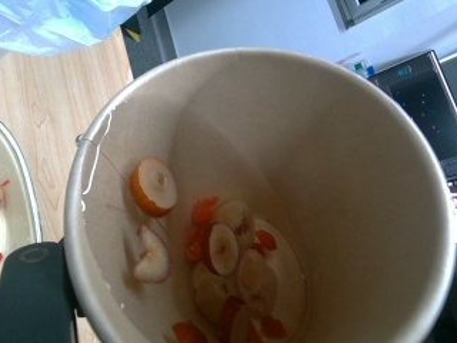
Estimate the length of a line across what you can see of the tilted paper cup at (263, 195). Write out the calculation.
Actual span ≈ 8.1 cm
Edges: (66, 195), (449, 195)
Span in the image = 449 - 66 = 383 px
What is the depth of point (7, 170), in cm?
20.4
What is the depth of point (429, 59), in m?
1.415
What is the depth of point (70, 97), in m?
0.412
